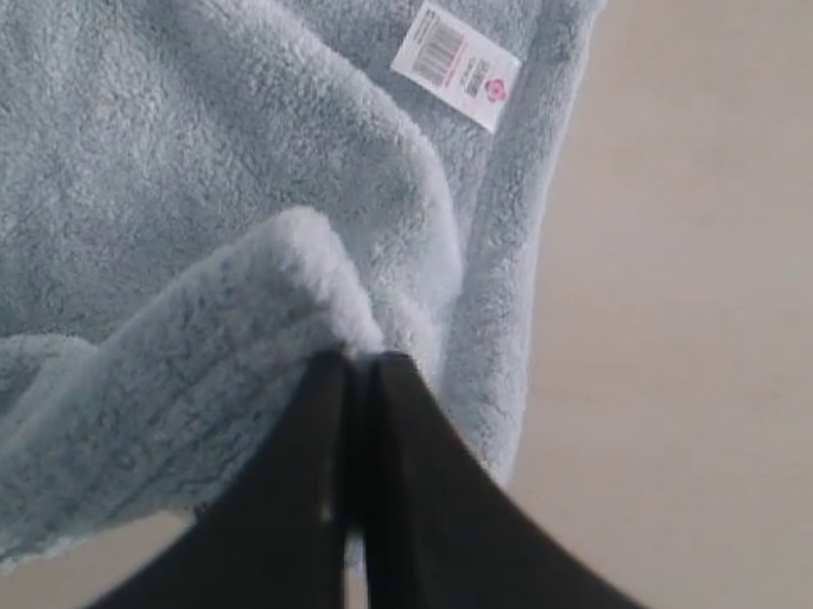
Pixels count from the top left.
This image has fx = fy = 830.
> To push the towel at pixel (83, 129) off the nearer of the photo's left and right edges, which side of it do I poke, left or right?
Right.
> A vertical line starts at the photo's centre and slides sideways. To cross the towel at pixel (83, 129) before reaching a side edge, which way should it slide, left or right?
Left.
